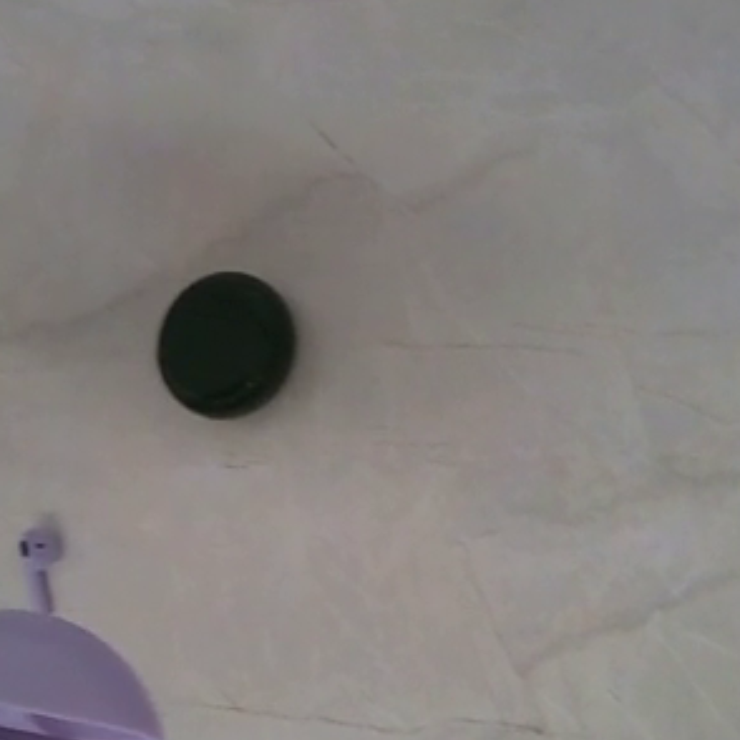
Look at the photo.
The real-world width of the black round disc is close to 5 centimetres.
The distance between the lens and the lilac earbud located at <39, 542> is 36 centimetres.
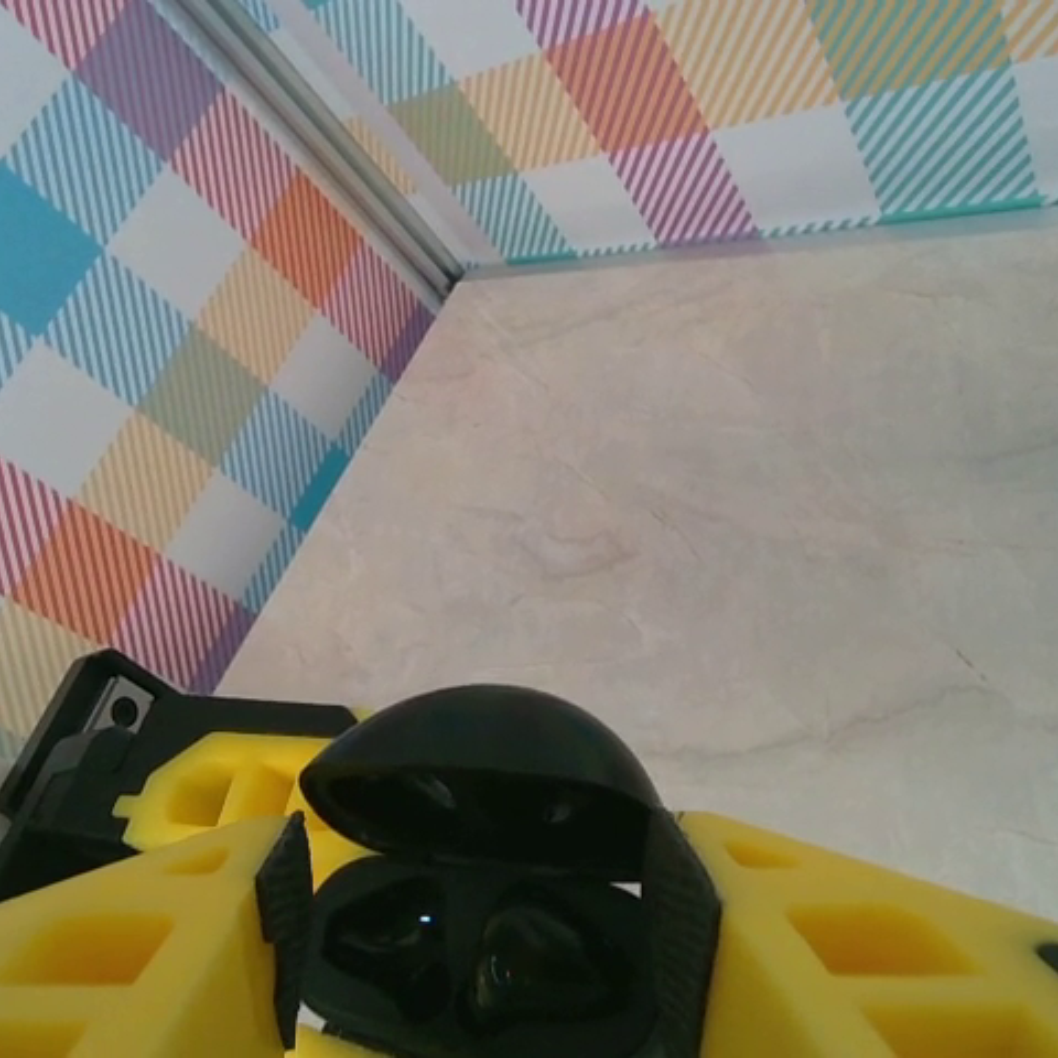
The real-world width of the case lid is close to 2 centimetres.
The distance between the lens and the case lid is 9 centimetres.
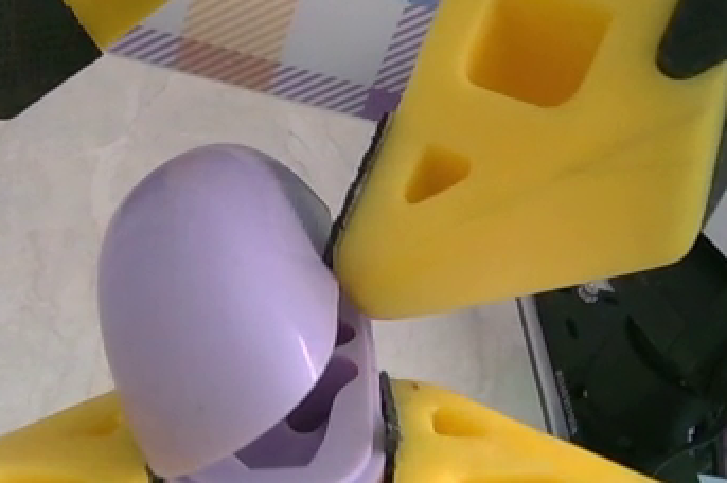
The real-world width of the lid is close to 2 centimetres.
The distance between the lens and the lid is 7 centimetres.
